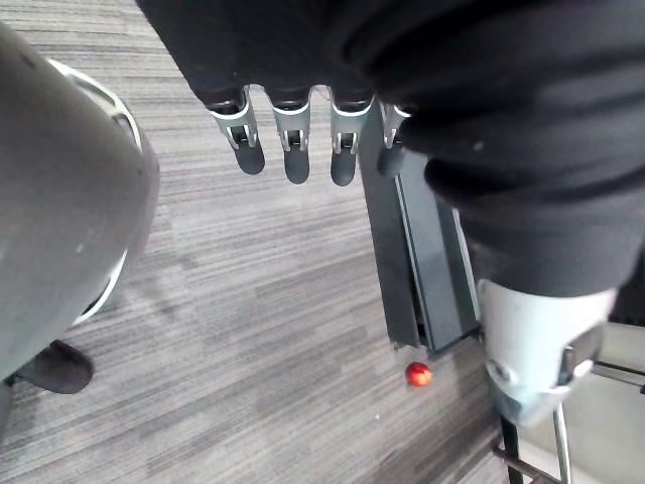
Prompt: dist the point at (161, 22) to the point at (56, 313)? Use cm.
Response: 13.3

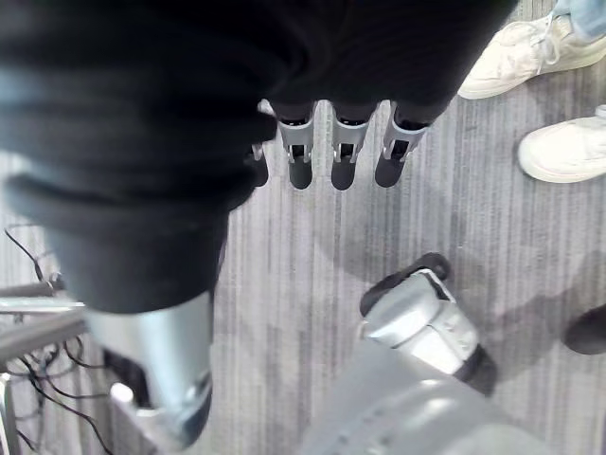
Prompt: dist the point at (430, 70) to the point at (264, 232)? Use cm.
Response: 57.1

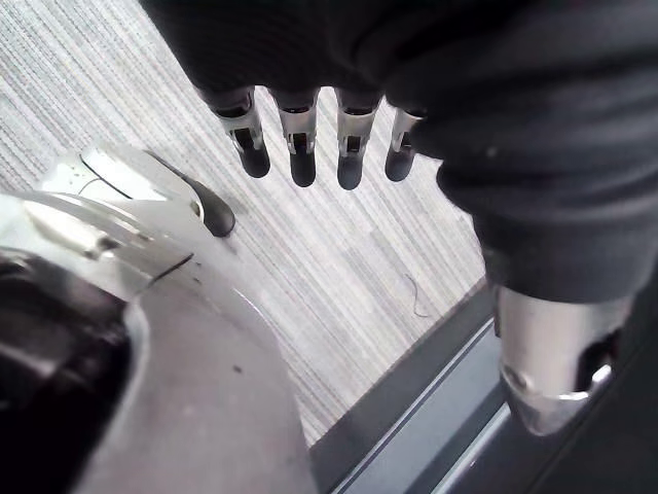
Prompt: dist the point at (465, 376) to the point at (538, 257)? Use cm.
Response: 59.3

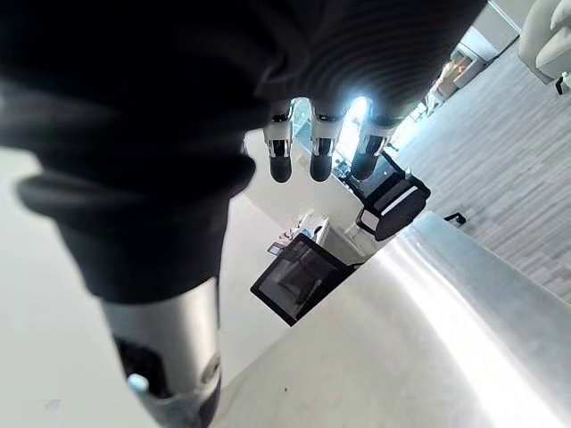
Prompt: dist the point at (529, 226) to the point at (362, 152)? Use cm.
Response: 147.3

